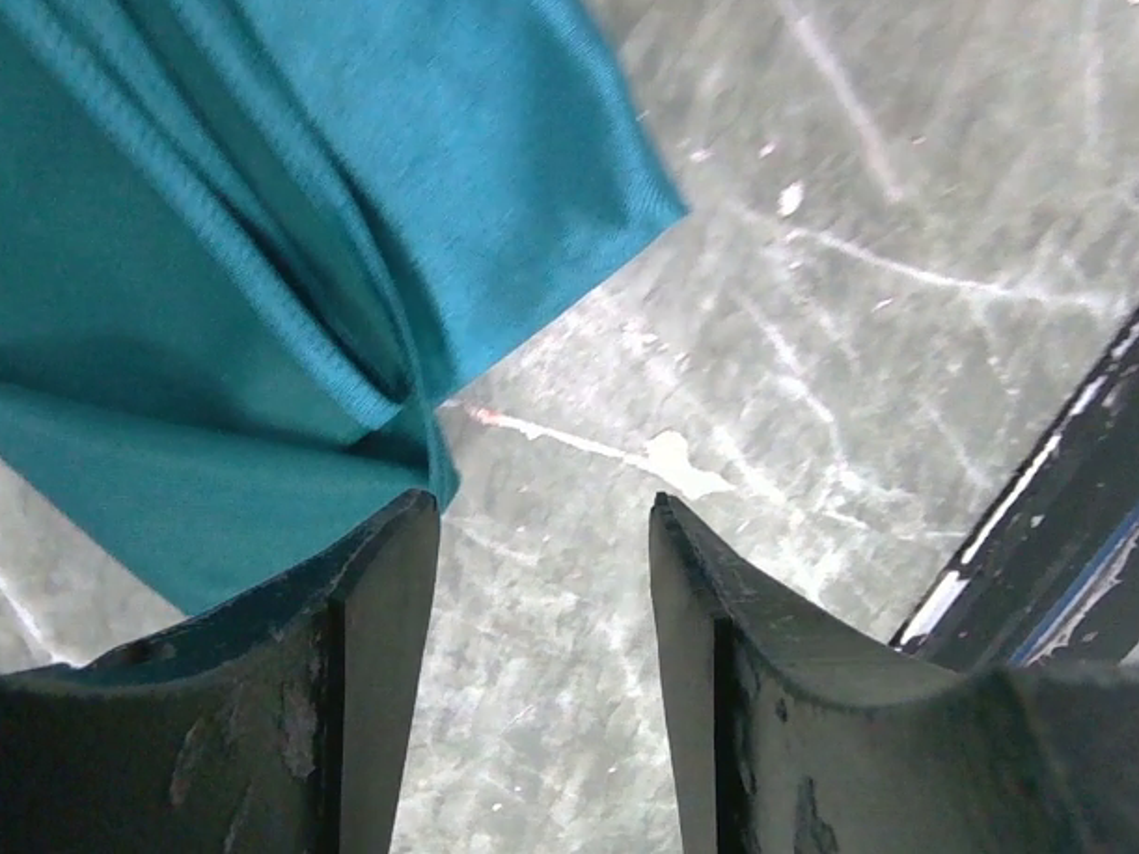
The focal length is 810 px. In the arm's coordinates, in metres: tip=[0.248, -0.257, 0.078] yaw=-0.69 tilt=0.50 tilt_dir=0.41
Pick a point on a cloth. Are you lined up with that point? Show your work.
Cloth: at (200, 196)
Spot straight below the gripper: (490, 370)
Offset right in the picture ~ -0.062 m
Offset up in the picture ~ 0.046 m
Picture right, in the arm's axes = (cos(yaw), sin(yaw)) = (cos(-0.69), sin(-0.69)) = (0.771, -0.637)
Picture up, in the arm's axes = (-sin(yaw), cos(yaw)) = (0.637, 0.771)
Move = offset right * picture right + offset up * picture up = -0.062 * (0.771, -0.637) + 0.046 * (0.637, 0.771) = (-0.019, 0.075) m
Goal = tip + move = (0.248, -0.257) + (-0.019, 0.075) = (0.229, -0.182) m
Length of the move = sqrt((-0.019)**2 + 0.075**2) = 0.077 m
Lined up (within 0.02 m)? 0.077 >= 0.02, so no
